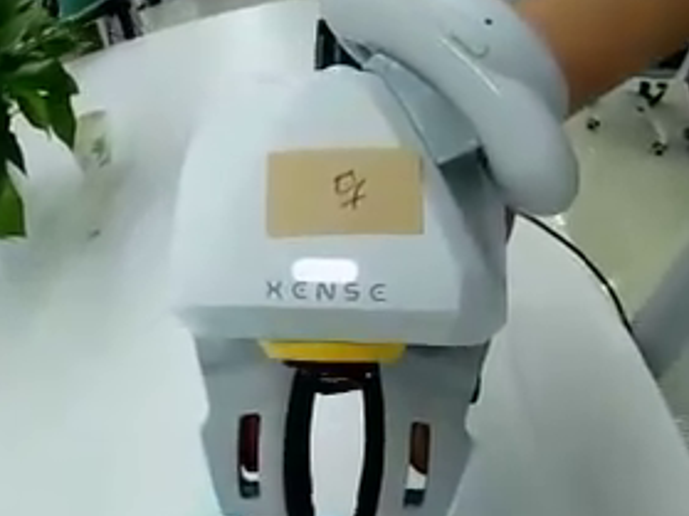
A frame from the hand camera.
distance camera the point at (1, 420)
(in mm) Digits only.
357
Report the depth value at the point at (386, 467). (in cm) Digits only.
14.5
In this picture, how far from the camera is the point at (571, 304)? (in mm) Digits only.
382
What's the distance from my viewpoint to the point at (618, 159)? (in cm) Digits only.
191.9
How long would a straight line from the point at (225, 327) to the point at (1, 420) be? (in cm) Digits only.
40.3
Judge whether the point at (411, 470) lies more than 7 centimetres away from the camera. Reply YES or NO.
YES
